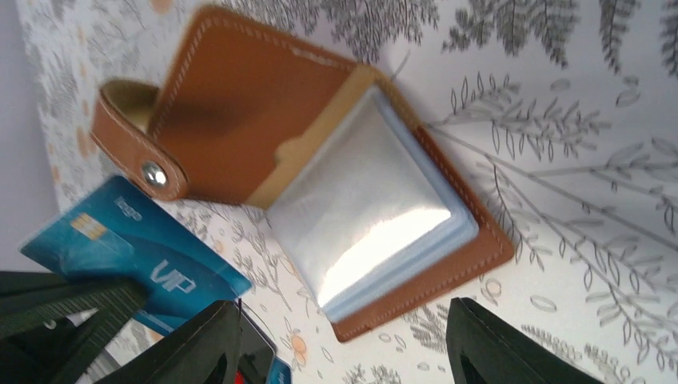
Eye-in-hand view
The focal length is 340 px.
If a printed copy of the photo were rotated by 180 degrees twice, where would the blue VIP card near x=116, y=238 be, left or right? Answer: left
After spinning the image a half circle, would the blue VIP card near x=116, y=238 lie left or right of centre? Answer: right
